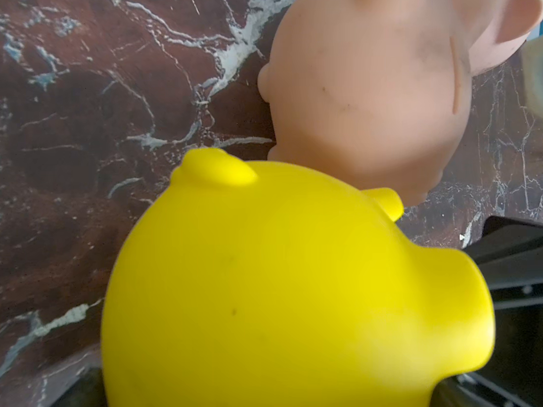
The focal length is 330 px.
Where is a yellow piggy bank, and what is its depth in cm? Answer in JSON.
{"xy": [288, 327], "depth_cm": 6.9}
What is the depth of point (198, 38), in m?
0.19
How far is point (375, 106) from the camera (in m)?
0.14
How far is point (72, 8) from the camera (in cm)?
15.6
